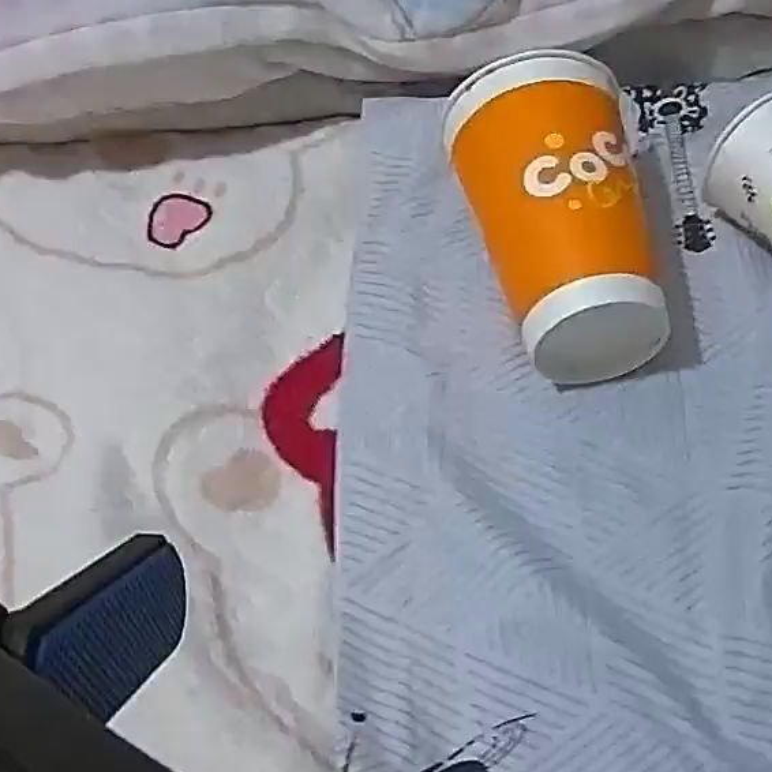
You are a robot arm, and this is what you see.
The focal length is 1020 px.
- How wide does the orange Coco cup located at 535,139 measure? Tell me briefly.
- Edge to edge, the orange Coco cup located at 535,139 spans 70 mm.
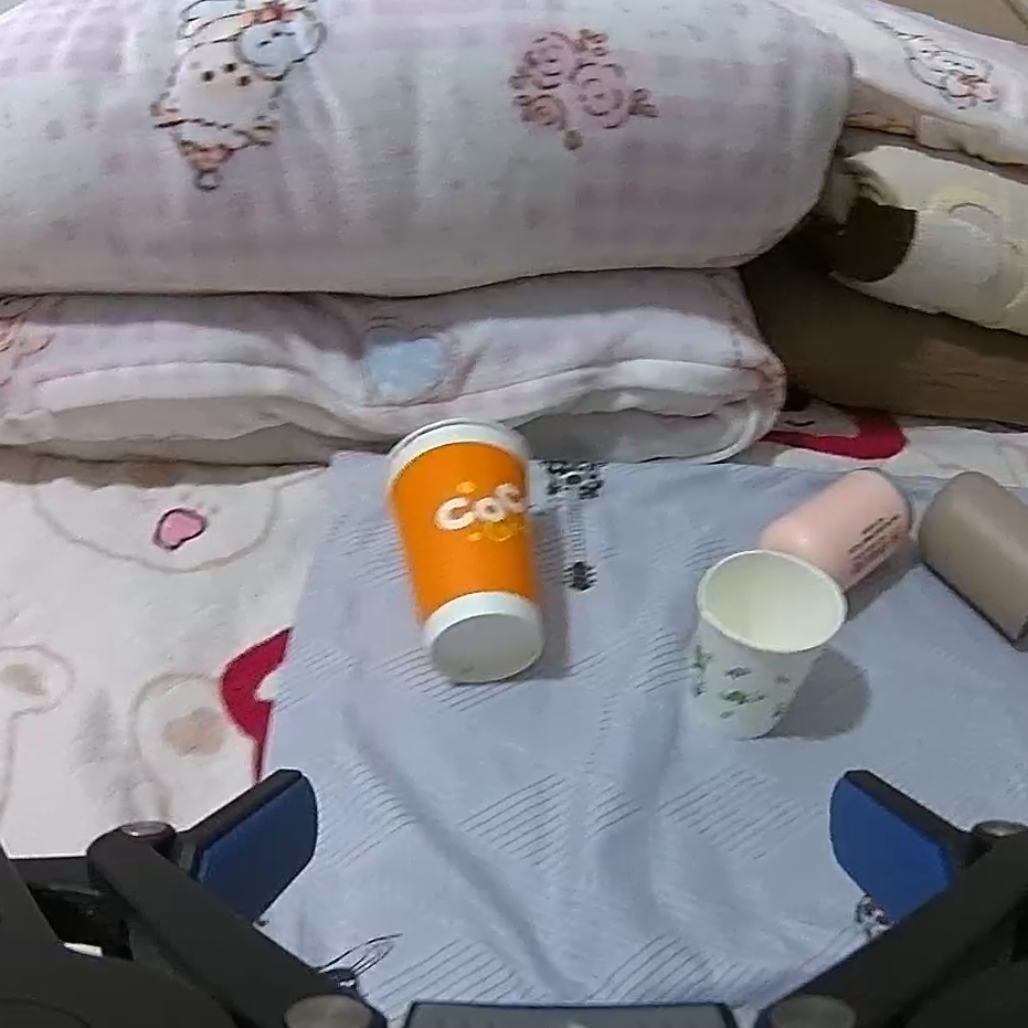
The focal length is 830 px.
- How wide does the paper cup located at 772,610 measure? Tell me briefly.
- Edge to edge, the paper cup located at 772,610 spans 63 mm.
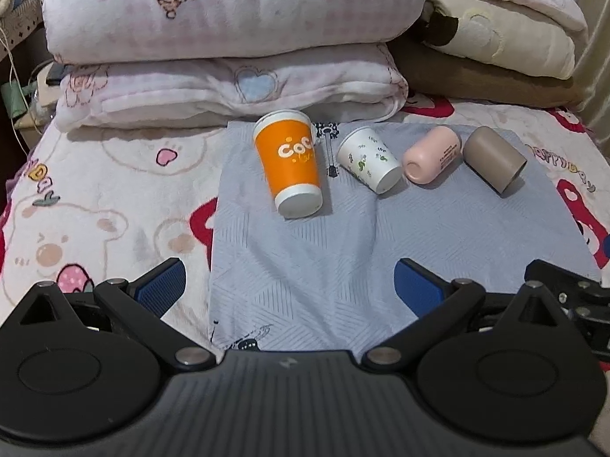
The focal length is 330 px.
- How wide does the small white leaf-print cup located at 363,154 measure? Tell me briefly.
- Edge to edge, the small white leaf-print cup located at 363,154 spans 61 mm.
